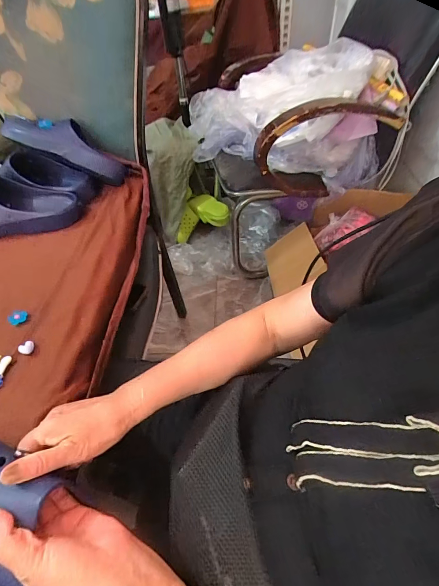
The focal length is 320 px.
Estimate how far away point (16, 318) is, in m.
0.465
